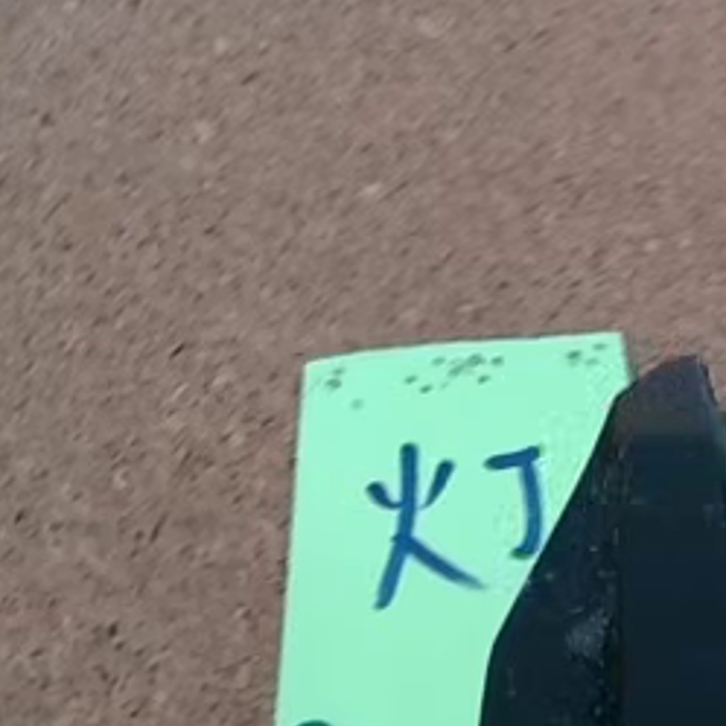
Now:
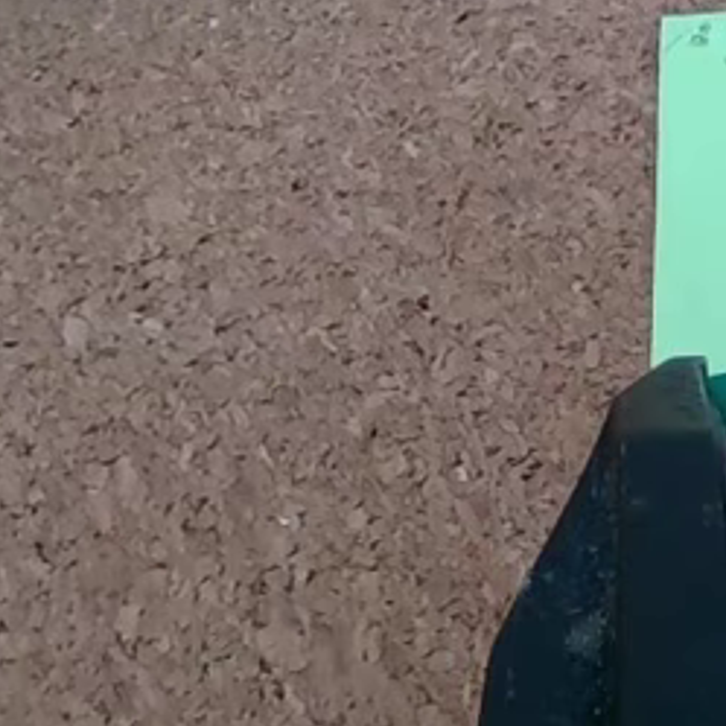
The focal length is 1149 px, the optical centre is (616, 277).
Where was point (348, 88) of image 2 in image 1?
[73, 421]
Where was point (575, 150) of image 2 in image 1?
[255, 482]
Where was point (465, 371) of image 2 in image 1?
[139, 693]
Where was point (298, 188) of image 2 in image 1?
[21, 519]
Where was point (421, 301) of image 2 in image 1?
[110, 628]
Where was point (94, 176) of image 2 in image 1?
out of view
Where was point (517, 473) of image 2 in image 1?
out of view
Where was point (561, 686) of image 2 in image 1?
on the gripper
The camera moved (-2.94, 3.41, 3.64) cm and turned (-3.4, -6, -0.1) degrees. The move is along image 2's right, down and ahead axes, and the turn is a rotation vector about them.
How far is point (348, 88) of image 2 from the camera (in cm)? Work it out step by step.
Same point in image 1: (73, 421)
Lens distortion: small
With the camera's turn undone = (73, 421) rotated by (3.4, 6, 0.1) degrees = (216, 347)
Shift in y = 347 − 88 = 259 px
Pixels from centre = 347 − 277 = 70 px
Depth = (focal length × move down − pixels from centre × move ahead) / shift = (1149 × 3.41 − 70 × 3.64) / 259 = (3918.09 − 254.8) / 259 = 3663.29 / 259 = 14.1 cm
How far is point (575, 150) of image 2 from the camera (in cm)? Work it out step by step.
Same point in image 1: (255, 482)
Lens distortion: small
With the camera's turn undone = (255, 482) rotated by (3.4, 6, 0.1) degrees = (386, 407)
Shift in y = 407 − 150 = 257 px
Pixels from centre = 407 − 277 = 130 px
Depth = (focal length × move down − pixels from centre × move ahead) / shift = (1149 × 3.41 − 130 × 3.64) / 257 = (3918.09 − 473.2) / 257 = 3444.89 / 257 = 13.4 cm
